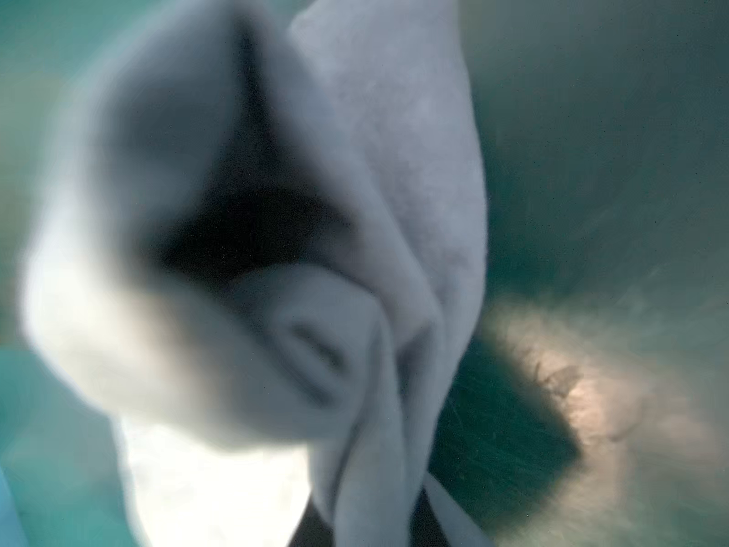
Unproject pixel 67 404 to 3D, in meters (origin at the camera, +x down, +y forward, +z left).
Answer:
(0.119, 0.291, 0.289)

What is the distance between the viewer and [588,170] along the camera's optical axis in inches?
3.77

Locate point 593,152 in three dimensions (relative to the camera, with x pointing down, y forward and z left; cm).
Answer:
(-3.4, 9.4, -6.9)

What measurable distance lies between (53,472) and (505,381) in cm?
50.7

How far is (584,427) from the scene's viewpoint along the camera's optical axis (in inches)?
4.53

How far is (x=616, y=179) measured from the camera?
9.4 cm

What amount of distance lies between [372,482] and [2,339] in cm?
47.2

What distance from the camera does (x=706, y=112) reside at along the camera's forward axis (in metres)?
0.083

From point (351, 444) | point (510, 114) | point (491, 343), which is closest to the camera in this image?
point (351, 444)

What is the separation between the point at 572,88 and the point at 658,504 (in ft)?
0.435

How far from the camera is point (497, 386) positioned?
0.123 meters

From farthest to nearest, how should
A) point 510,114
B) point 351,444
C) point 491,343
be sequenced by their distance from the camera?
point 491,343 > point 510,114 > point 351,444

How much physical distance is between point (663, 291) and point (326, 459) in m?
0.108

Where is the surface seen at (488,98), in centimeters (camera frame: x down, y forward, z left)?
(-5.4, 10.0, -4.0)

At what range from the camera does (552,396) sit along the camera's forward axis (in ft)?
0.382

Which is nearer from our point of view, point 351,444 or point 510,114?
point 351,444

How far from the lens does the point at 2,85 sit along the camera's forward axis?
21.1 cm

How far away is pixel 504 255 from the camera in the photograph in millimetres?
111

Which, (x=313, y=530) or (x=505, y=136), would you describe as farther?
(x=505, y=136)

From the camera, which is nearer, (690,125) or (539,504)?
(690,125)

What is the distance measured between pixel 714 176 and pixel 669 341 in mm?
46

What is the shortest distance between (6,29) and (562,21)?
333 mm

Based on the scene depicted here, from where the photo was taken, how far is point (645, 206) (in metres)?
0.093
